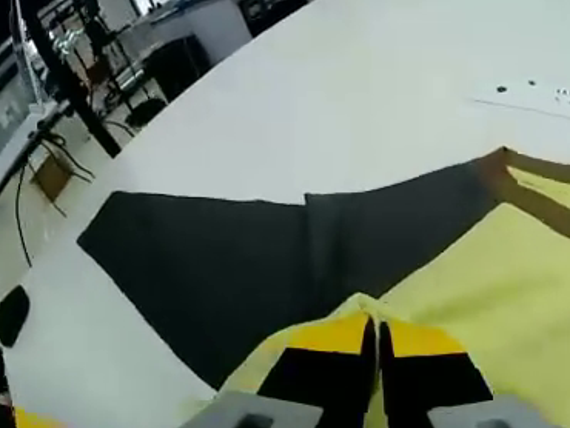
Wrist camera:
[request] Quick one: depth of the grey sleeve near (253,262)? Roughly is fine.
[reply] 22 centimeters
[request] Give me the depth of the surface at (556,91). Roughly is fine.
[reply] 19 centimeters
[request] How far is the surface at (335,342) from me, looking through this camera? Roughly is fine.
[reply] 10 centimeters
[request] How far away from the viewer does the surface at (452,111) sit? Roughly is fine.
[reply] 23 centimeters
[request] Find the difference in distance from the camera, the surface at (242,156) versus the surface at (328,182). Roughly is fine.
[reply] 7 centimeters
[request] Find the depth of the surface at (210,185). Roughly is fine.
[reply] 30 centimeters
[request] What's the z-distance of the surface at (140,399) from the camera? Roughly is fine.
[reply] 19 centimeters
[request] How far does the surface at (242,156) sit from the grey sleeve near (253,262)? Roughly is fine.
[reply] 13 centimeters
